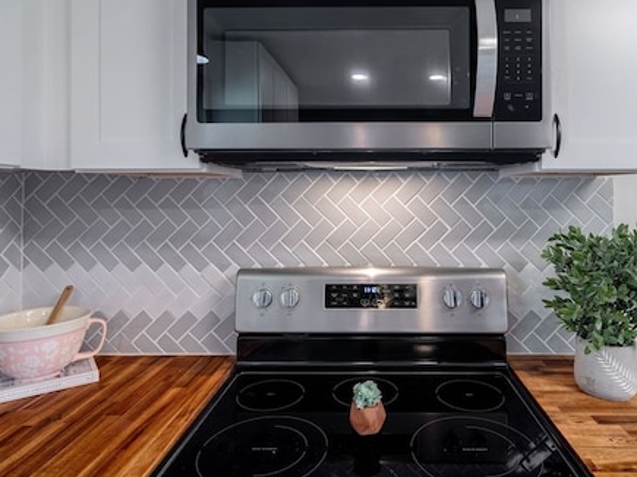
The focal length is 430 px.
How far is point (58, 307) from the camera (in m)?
1.176
